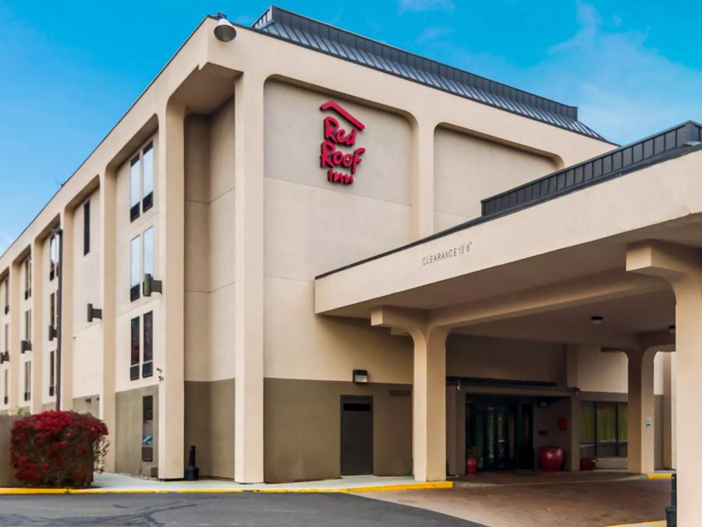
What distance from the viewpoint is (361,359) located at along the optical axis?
22203 millimetres

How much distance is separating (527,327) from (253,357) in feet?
25.7

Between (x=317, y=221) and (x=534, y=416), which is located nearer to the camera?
(x=317, y=221)

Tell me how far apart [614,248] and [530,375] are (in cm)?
1285

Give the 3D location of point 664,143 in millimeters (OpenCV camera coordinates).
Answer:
(6226, -2388, 15719)

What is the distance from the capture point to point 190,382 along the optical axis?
22.2 meters

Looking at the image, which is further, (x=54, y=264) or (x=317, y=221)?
(x=54, y=264)

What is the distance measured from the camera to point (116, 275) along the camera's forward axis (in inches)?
1080

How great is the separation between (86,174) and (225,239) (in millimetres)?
10980

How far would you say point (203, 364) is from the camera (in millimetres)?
22469

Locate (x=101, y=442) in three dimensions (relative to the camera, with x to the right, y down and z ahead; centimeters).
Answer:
(-673, 481, 2130)

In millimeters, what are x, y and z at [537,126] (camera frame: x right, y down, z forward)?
(6430, -4745, 27328)

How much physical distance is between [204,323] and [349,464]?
575 centimetres

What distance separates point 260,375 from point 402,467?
553 cm

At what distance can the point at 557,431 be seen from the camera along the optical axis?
26109 millimetres

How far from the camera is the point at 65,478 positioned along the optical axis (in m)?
19.3

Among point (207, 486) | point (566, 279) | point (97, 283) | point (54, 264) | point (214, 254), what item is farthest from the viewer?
point (54, 264)

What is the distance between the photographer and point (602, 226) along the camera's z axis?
12984 millimetres

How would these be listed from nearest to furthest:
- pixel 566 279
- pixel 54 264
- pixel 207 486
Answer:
pixel 566 279, pixel 207 486, pixel 54 264

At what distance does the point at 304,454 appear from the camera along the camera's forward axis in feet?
68.2

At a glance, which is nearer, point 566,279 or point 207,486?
point 566,279

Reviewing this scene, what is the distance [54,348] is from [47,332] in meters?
1.96

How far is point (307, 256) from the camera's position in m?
21.7
